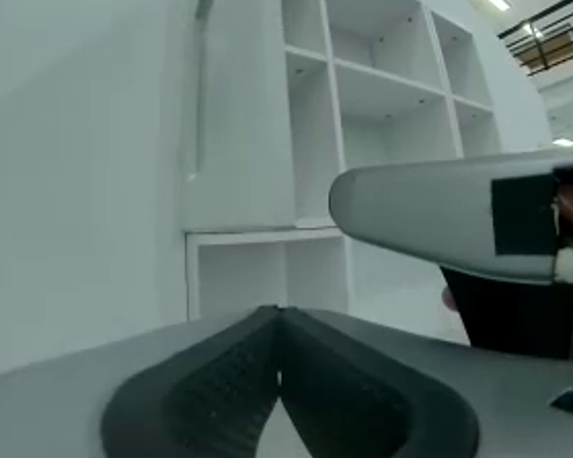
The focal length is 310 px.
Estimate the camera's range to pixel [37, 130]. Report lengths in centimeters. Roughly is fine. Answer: About 49 cm.
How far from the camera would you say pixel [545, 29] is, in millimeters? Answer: About 3029 mm.
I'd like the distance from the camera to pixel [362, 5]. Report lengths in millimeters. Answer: About 731 mm.
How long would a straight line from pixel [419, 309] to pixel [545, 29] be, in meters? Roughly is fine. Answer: About 4.82 m.
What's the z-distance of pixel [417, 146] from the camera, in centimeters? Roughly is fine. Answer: About 83 cm.
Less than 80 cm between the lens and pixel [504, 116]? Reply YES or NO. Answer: NO.
